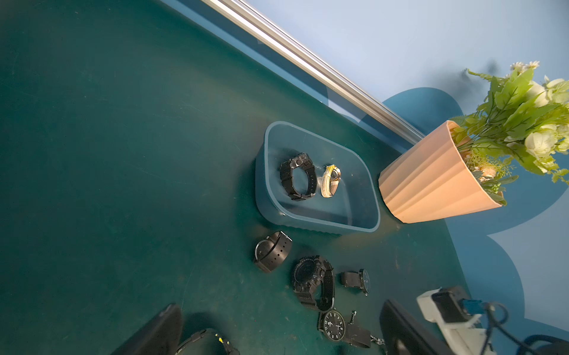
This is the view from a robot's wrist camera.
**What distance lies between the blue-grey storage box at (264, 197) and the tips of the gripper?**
The distance from the fingertips to the blue-grey storage box at (264, 197) is 0.183 metres.

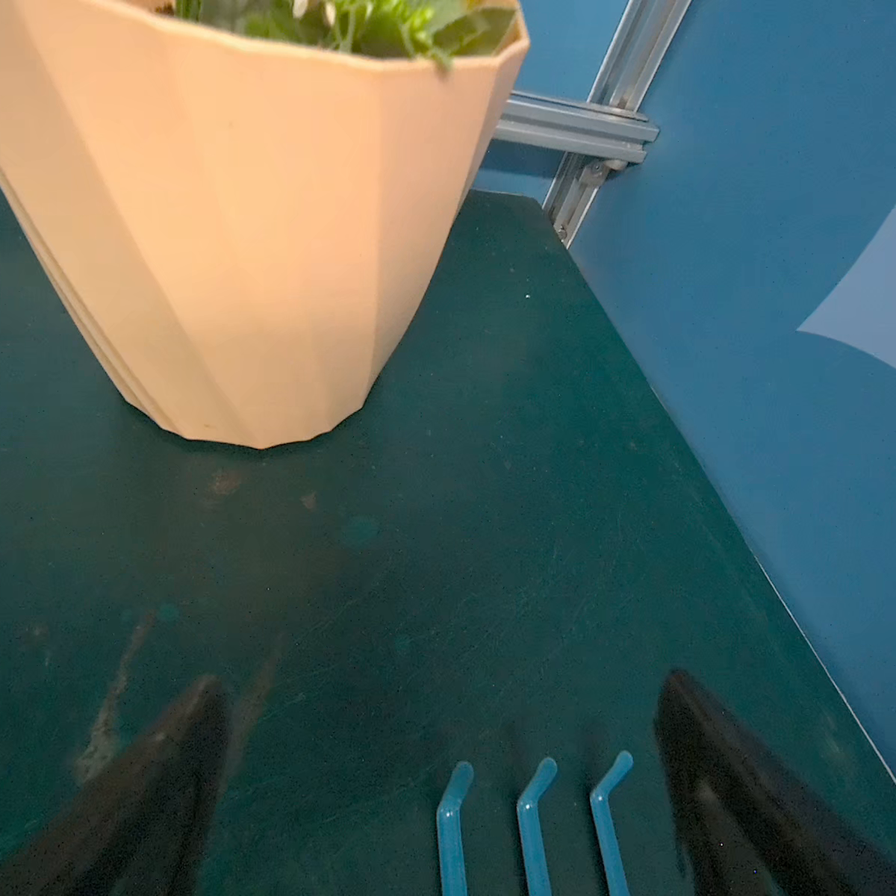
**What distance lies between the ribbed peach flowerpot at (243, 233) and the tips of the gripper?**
The distance from the fingertips to the ribbed peach flowerpot at (243, 233) is 0.127 metres.

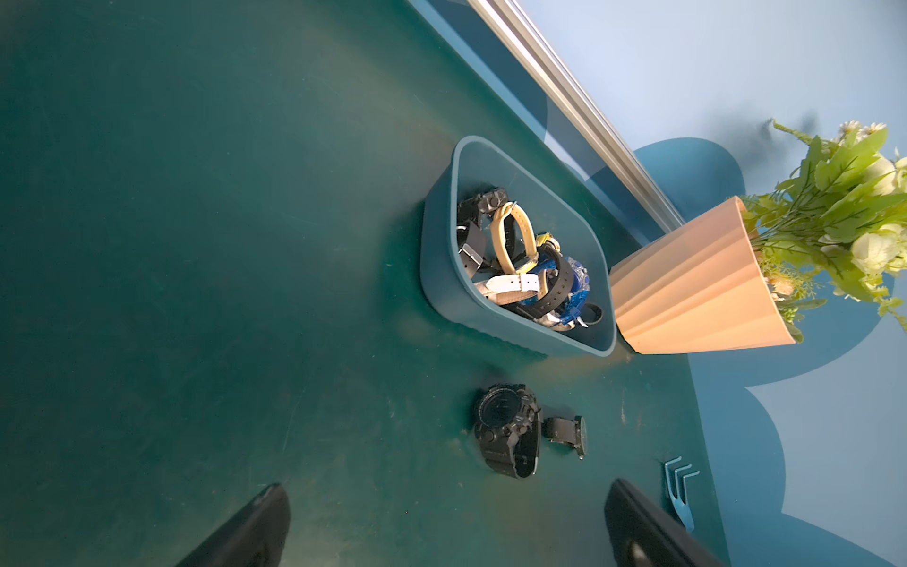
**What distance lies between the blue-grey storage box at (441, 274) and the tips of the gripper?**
The distance from the fingertips to the blue-grey storage box at (441, 274) is 0.167 metres.

